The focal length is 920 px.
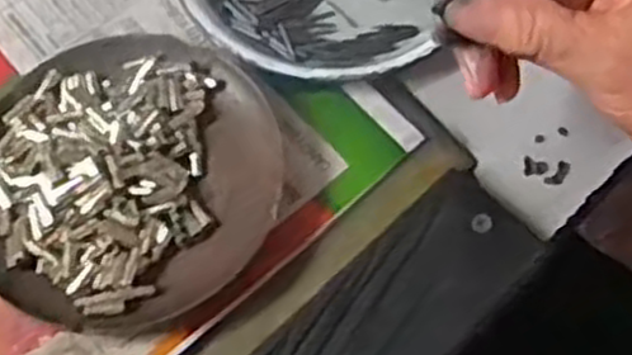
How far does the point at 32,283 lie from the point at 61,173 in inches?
1.57

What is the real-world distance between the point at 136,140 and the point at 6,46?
0.084 metres

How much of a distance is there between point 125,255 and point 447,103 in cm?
13.9

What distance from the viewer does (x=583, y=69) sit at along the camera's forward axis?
0.928 feet

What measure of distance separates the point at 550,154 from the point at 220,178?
13.2 cm

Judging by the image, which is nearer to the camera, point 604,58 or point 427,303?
point 604,58

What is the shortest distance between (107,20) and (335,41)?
0.098 meters

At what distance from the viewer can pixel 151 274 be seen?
346 millimetres

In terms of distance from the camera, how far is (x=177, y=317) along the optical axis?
344 mm

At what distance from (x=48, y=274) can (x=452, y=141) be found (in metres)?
0.158

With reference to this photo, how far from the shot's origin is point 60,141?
358 mm

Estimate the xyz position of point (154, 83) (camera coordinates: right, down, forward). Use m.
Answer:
(-0.063, -0.037, 0.370)

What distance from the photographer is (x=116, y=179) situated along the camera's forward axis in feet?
1.145

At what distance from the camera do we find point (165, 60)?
0.376m

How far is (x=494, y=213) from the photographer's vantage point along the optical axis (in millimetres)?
352

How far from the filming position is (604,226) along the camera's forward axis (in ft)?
1.994

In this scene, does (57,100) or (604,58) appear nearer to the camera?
(604,58)

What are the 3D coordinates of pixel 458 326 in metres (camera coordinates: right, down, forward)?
(0.053, 0.055, 0.342)

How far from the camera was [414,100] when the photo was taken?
0.381 m

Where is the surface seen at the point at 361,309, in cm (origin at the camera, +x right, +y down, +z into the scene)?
(1.7, 4.9, 34.6)
